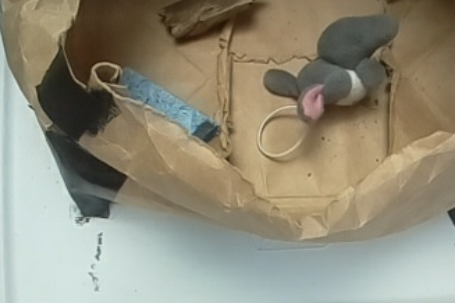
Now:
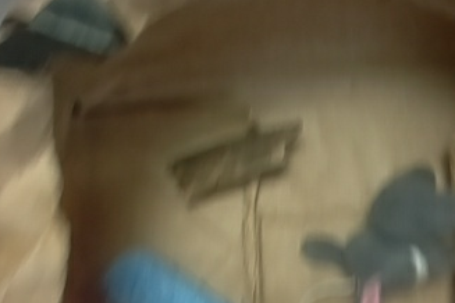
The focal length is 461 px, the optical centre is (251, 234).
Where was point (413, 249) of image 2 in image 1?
[350, 67]
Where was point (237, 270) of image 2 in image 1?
[210, 96]
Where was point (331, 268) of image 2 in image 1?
[287, 98]
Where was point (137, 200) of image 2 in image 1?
[134, 40]
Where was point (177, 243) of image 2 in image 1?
[164, 74]
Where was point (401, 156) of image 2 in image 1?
[347, 15]
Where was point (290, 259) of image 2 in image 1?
[253, 89]
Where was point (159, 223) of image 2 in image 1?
[150, 57]
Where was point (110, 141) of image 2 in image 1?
out of view
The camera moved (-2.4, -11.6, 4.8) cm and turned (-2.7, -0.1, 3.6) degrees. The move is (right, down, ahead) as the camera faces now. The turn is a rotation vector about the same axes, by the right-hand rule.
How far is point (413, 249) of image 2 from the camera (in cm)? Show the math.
Same point in image 1: (350, 67)
Lens distortion: small
Corrected for the turn = (350, 67) rotated by (2.7, 0.1, -3.6) degrees = (341, 36)
Disparity in y = 36 - 249 = -213 px
Pixels from centre = 36 - 234 = -198 px
Depth = (focal length × move down - pixels from centre × move ahead) / disparity = (461 × (-11.6) - (-198) × 4.8) / (-213) = (-5347.6 - (-950.4)) / (-213) = -4397.2 / (-213) = 20.6 cm
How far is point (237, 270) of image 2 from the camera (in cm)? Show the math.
Same point in image 1: (210, 96)
Lens distortion: small
Corrected for the turn = (210, 96) rotated by (2.7, 0.1, -3.6) degrees = (201, 75)
Disparity in y = 75 - 270 = -195 px
Pixels from centre = 75 - 234 = -159 px
Depth = (focal length × move down - pixels from centre × move ahead) / disparity = (461 × (-11.6) - (-159) × 4.8) / (-195) = (-5347.6 - (-763.2)) / (-195) = -4584.4 / (-195) = 23.5 cm
